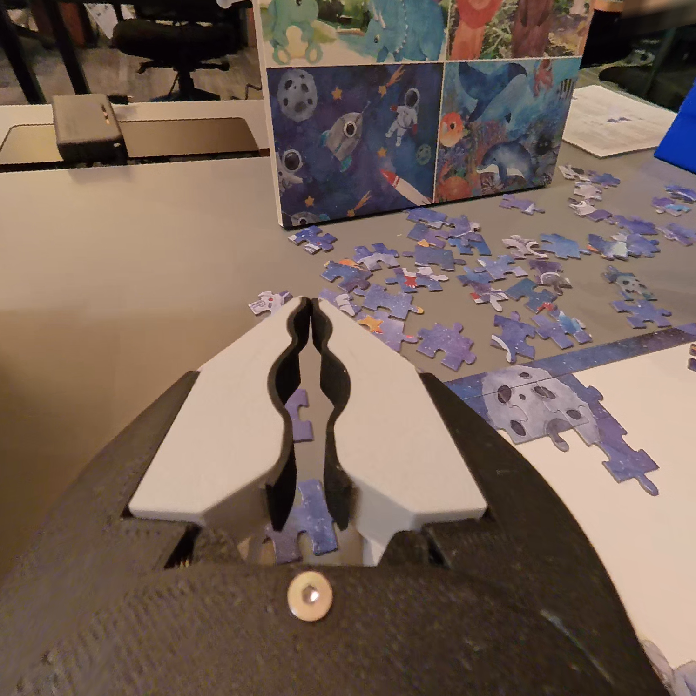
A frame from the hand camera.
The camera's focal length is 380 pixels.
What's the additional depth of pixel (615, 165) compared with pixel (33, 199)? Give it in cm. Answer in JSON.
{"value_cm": 18.1}
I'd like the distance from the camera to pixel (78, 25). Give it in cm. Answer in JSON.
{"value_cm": 271.7}
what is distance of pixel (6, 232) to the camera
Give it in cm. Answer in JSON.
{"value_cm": 26.6}
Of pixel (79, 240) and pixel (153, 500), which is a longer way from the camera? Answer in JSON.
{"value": "pixel (79, 240)"}
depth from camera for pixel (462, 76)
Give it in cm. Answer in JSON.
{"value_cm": 31.8}
